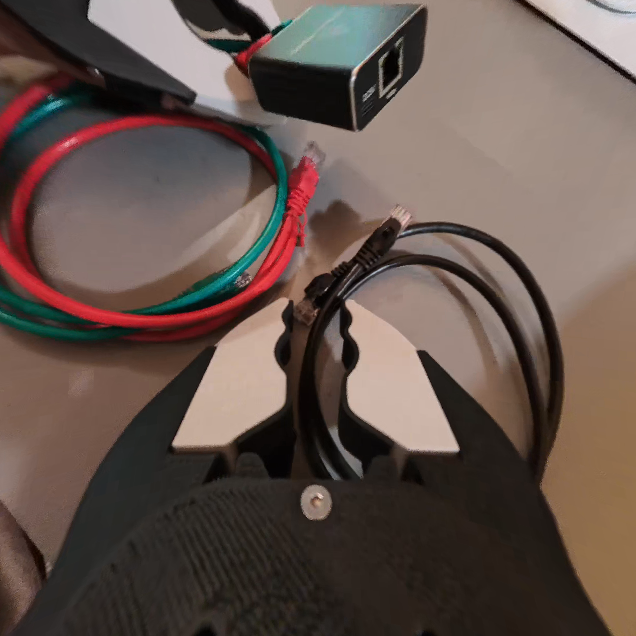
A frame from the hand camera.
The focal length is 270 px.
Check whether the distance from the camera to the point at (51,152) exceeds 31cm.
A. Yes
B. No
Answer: B
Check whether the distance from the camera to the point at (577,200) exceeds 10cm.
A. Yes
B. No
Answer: A
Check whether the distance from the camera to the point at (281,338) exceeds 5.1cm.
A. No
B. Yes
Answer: B
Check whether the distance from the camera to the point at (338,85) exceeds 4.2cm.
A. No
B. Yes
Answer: B
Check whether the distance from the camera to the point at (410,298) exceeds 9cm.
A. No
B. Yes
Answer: B
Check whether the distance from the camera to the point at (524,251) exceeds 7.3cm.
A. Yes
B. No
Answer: A
